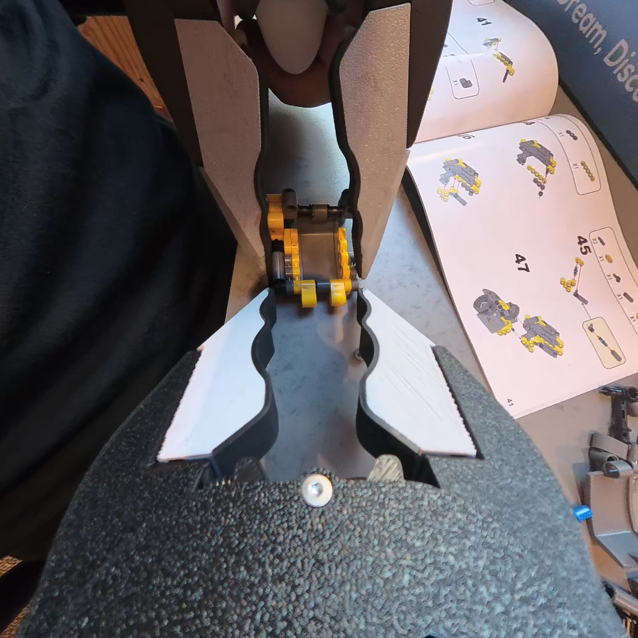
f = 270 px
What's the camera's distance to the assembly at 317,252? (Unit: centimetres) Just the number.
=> 16.1
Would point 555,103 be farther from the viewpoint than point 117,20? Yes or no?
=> No
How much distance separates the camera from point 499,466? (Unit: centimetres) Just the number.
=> 6.0
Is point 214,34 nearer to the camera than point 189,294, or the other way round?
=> point 214,34
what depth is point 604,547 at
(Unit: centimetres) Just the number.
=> 13.0
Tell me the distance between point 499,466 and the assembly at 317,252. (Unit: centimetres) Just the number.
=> 13.1
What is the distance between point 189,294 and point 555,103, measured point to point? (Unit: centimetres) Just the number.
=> 29.6
